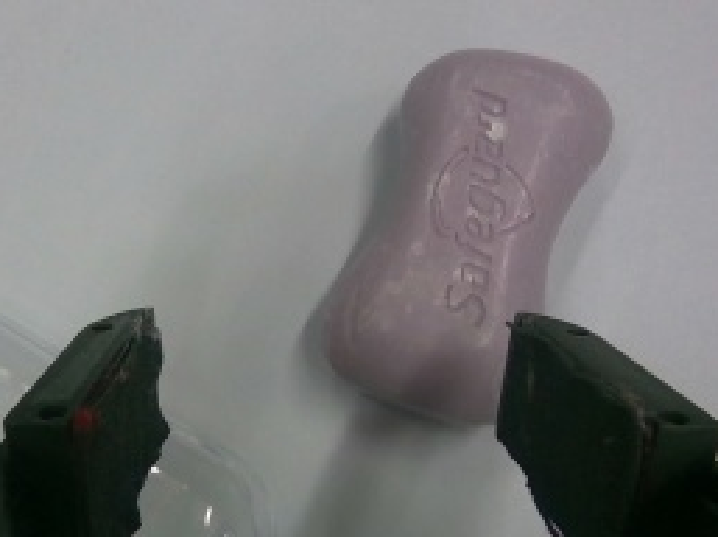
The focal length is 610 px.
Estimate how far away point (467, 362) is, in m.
0.129
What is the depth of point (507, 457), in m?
0.150
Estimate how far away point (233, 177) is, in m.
0.182
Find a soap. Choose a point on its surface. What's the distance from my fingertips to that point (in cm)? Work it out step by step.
Where the fingertips would meet: pixel (328, 376), depth ~ 11.4 cm
Soap: pixel (467, 236), depth ~ 13.2 cm
Forward = object depth - fingertip depth = 13.2 - 11.4 = 1.8 cm
Right of the fingertips ~ 3.2 cm
Down from the fingertips ~ -2.9 cm
Straight-line distance = sqrt(forward**2 + right**2 + down**2) = sqrt(1.8**2 + 3.2**2 + (-2.9)**2) = 4.7 cm
